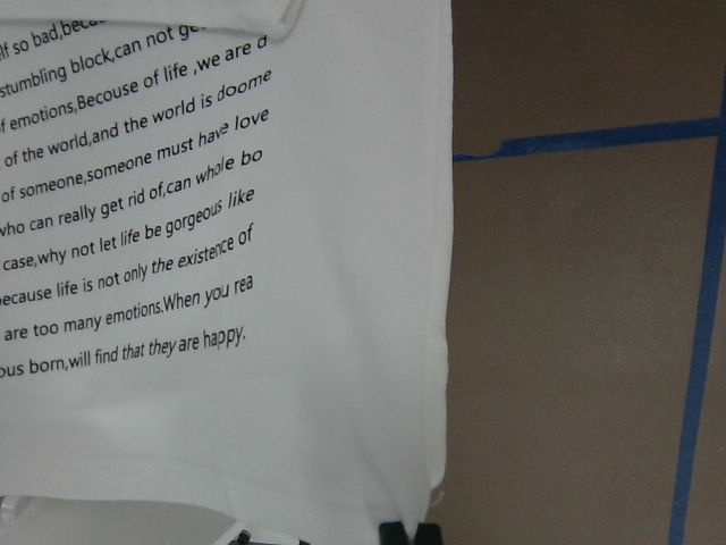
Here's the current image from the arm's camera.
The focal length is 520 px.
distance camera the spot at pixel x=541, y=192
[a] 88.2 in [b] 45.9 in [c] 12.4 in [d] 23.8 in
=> c
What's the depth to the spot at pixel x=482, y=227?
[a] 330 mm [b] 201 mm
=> a
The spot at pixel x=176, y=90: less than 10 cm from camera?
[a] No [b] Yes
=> a
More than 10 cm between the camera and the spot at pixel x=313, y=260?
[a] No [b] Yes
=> b
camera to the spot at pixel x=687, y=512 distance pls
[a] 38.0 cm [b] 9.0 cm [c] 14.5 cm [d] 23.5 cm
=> a
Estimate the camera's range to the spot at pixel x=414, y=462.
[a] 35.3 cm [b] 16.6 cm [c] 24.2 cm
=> b
